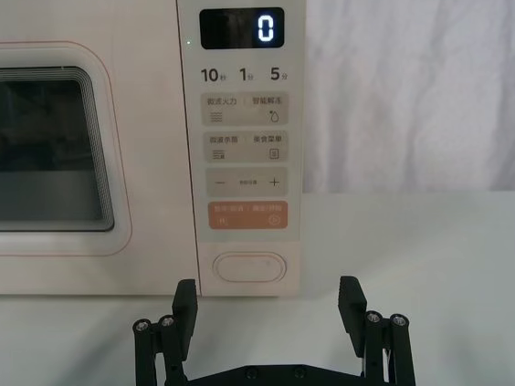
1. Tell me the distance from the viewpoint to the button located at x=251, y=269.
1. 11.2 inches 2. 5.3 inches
1.
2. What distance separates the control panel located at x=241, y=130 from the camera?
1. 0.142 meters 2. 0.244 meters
2.
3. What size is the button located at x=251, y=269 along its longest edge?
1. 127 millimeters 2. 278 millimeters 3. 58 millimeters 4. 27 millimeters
3.
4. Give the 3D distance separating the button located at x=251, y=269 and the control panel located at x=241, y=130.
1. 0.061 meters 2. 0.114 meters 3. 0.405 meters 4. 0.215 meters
2.
